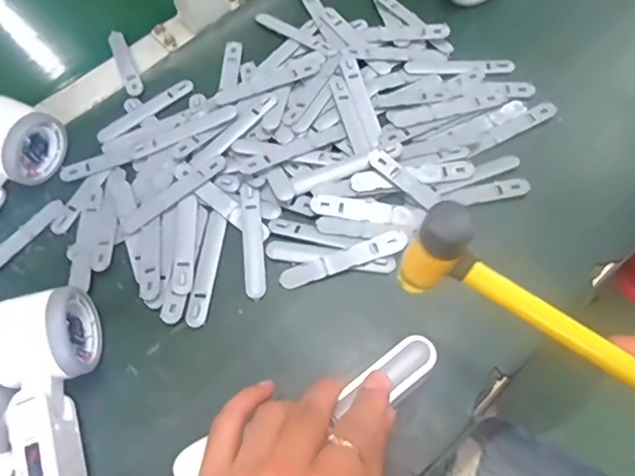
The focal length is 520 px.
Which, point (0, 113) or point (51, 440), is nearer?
point (51, 440)

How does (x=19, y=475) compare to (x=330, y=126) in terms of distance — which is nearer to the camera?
(x=19, y=475)

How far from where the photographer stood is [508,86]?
44.3 centimetres

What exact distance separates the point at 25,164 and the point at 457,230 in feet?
1.12

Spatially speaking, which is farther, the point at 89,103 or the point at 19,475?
the point at 89,103

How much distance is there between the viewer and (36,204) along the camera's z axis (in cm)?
42.5

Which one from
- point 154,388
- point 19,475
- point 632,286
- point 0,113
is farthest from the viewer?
point 632,286

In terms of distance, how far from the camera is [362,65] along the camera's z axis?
46.0 cm

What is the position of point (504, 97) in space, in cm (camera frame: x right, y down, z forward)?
(15.6, -11.7, 43.6)

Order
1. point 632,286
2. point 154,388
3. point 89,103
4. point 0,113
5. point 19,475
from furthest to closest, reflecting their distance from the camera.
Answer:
point 632,286
point 89,103
point 0,113
point 154,388
point 19,475

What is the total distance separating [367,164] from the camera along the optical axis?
406mm

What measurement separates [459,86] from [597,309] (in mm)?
811

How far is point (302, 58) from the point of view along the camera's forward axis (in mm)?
466

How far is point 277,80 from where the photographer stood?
0.45m

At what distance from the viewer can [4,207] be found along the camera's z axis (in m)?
0.43

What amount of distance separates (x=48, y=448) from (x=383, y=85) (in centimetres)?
36.2

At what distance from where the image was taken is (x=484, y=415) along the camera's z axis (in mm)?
337

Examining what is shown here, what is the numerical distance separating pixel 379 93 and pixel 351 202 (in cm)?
11.1

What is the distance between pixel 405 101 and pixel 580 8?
22.0 centimetres

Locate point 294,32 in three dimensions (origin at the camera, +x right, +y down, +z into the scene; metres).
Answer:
(-0.022, -0.193, 0.491)

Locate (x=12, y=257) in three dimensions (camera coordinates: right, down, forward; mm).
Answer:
(-238, 15, 408)

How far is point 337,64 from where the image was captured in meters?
0.46

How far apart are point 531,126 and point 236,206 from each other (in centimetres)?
24.6
